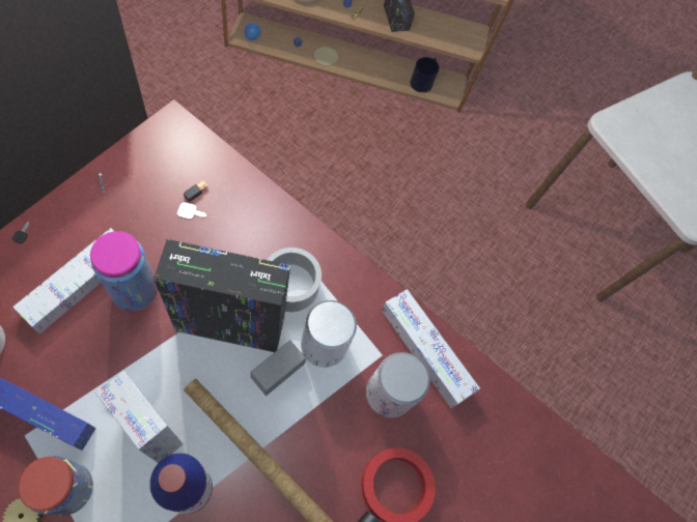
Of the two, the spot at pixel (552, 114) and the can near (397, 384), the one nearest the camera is the can near (397, 384).
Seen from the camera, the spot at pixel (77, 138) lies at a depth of 1163 mm.
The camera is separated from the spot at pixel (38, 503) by 712 mm.
